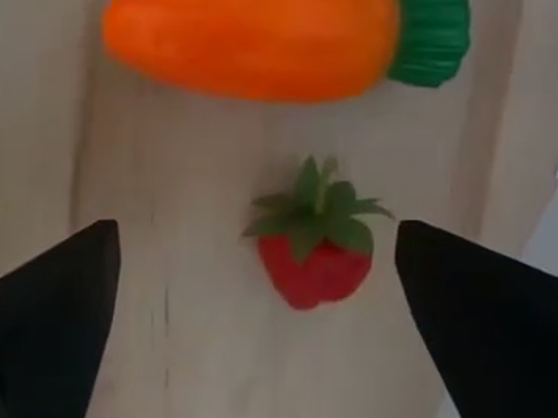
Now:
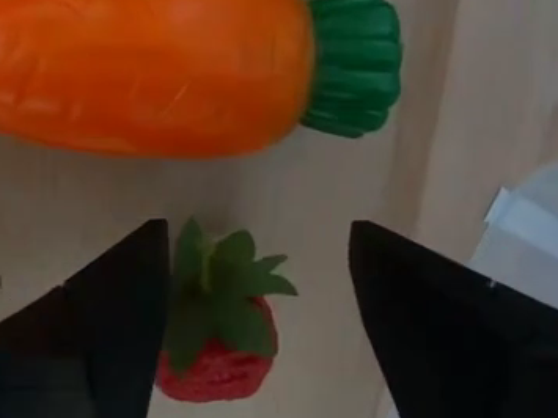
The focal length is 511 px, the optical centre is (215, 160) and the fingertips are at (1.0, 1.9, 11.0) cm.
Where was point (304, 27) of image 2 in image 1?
[392, 0]
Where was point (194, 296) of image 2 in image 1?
[308, 214]
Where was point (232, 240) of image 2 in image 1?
[340, 185]
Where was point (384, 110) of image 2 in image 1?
[456, 61]
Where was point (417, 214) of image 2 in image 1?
[492, 162]
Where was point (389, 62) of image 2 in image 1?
[458, 23]
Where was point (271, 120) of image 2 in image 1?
[365, 72]
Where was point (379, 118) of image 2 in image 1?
[452, 68]
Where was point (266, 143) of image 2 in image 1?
[360, 91]
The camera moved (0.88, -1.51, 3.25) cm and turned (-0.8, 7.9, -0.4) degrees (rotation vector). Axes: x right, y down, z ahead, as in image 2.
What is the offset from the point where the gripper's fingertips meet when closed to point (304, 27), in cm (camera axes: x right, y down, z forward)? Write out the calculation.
In image 1: (392, 0)
Lens distortion: small
Corrected for the turn = (392, 0) rotated by (0.8, -7.9, 0.4) degrees = (318, -1)
Shift in y = -1 − 27 = -28 px
Pixels from centre = -1 − 160 = -161 px
Depth = (focal length × move down − pixels from centre × move ahead) / shift = (511 × (-1.51) − (-161) × 3.25) / (-28) = (-771.61 − (-523.25)) / (-28) = -248.36 / (-28) = 8.9 cm
Right of the camera = (x − centre x) × depth / focal length = (304 − 215) × 8.9 / 511 = 1.6 cm
Down from the camera = (y − centre y) × depth / focal length = (27 − 160) × 8.9 / 511 = -2.3 cm
From the fingertips = (right, down, depth) − fingertips = (1.6, -2.3, 8.9) − (1.0, 1.9, 11.0) = (0.6, -4.2, -2.1) cm
Would the fingertips close on that exact spot? no
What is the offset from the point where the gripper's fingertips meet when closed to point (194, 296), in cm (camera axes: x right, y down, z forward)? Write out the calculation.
In image 1: (308, 214)
Lens distortion: small
Corrected for the turn = (308, 214) rotated by (0.8, -7.9, 0.4) degrees = (236, 206)
Shift in y = 206 − 296 = -90 px
Pixels from centre = 206 − 160 = 46 px
Depth = (focal length × move down − pixels from centre × move ahead) / shift = (511 × (-1.51) − 46 × 3.25) / (-90) = (-771.61 − 149.5) / (-90) = -921.11 / (-90) = 10.2 cm
Right of the camera = (x − centre x) × depth / focal length = (194 − 215) × 10.2 / 511 = -0.4 cm
Down from the camera = (y − centre y) × depth / focal length = (296 − 160) × 10.2 / 511 = 2.7 cm
From the fingertips = (right, down, depth) − fingertips = (-0.4, 2.7, 10.2) − (1.0, 1.9, 11.0) = (-1.4, 0.8, -0.8) cm
Would the fingertips close on that exact spot? yes
